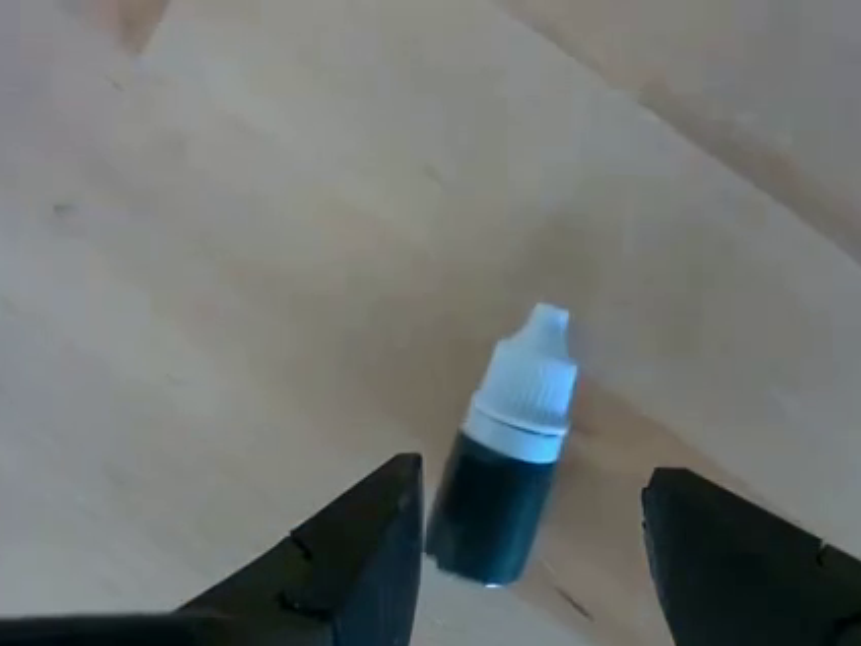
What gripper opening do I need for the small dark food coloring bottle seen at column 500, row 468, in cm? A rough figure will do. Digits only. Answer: 2
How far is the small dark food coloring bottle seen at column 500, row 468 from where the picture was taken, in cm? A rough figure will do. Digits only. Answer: 11
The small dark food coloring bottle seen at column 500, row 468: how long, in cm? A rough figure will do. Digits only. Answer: 5
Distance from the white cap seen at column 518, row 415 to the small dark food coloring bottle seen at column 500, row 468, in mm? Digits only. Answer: 10
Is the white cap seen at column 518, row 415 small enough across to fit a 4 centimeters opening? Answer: Yes.
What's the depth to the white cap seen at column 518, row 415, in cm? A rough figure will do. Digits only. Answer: 11
